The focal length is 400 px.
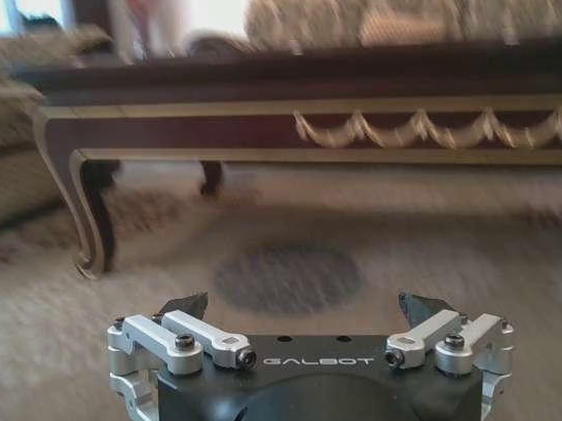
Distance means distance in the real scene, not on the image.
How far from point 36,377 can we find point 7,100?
3.091ft

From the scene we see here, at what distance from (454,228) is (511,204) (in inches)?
13.05

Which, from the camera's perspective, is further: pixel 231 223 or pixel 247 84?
pixel 231 223

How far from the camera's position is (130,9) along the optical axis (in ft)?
9.13

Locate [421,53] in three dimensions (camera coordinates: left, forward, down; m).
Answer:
(-0.231, 0.652, -0.257)

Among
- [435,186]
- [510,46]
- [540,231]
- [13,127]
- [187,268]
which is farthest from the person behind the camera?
[435,186]

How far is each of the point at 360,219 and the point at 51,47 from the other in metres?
1.37

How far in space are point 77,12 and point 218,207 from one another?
7.038 ft

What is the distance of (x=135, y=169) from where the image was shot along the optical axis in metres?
2.23

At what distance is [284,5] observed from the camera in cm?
243.4

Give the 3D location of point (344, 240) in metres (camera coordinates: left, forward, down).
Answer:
(-0.186, 1.177, 0.089)

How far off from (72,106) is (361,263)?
77.3cm

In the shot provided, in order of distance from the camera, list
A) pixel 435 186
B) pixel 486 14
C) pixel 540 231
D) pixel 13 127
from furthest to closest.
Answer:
pixel 486 14
pixel 435 186
pixel 13 127
pixel 540 231

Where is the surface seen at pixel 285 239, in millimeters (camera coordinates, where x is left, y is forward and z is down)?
(-12, 1206, 88)

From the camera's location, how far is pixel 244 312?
0.85 metres

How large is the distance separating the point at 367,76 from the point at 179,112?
37.8cm

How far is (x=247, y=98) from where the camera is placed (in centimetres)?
77.2

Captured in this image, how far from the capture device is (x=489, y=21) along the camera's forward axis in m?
2.16

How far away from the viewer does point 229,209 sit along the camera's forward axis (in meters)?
1.50

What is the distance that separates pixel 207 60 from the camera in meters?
0.74

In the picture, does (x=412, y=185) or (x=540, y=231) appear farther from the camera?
(x=412, y=185)

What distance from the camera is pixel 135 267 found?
1076 millimetres
